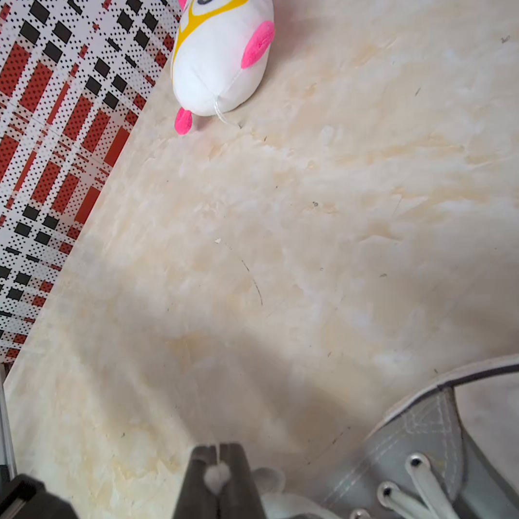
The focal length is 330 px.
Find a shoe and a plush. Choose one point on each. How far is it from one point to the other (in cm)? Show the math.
Shoe: pixel (509, 477), depth ~ 11.1 cm
Plush: pixel (225, 29), depth ~ 29.0 cm
Offset across the image ~ 28.9 cm
Depth offset = 29.0 - 11.1 = 17.9 cm
Distance = sqrt(offset across the image**2 + depth offset**2) = sqrt(28.9**2 + 17.9**2) = 34.0 cm
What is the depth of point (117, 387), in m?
0.350
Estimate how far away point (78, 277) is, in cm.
50.0
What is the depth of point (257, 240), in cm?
28.2
